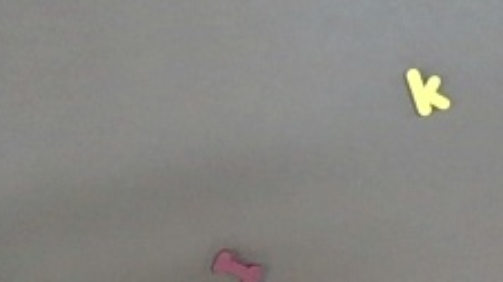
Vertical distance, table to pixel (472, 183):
0 centimetres.
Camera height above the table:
60 centimetres.
